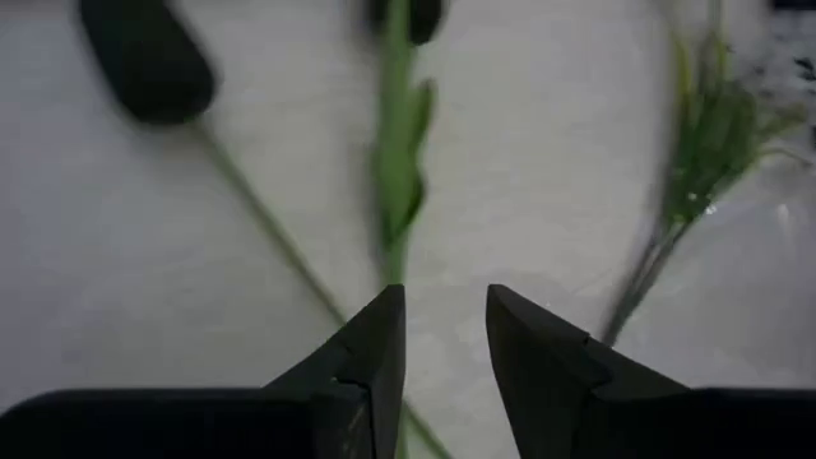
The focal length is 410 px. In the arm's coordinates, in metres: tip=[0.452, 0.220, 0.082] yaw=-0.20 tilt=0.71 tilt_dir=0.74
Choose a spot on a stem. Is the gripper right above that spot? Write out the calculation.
Stem: pixel (225, 165)
Going straight down, the gripper lands at: (359, 311)
Offset right in the image ~ -0.056 m
Offset up in the image ~ 0.056 m
Image right, in the arm's axes = (cos(yaw), sin(yaw)) = (cos(-0.20), sin(-0.20)) = (0.980, -0.199)
Image up, in the arm's axes = (-sin(yaw), cos(yaw)) = (0.199, 0.980)
Move = offset right * image right + offset up * image up = -0.056 * (0.980, -0.199) + 0.056 * (0.199, 0.980) = (-0.044, 0.066) m
New position = tip + move = (0.452, 0.220) + (-0.044, 0.066) = (0.408, 0.286) m
Distance to move = sqrt((-0.044)**2 + 0.066**2) = 0.079 m
Lined up (within 0.02 m)? 0.079 >= 0.02, so no
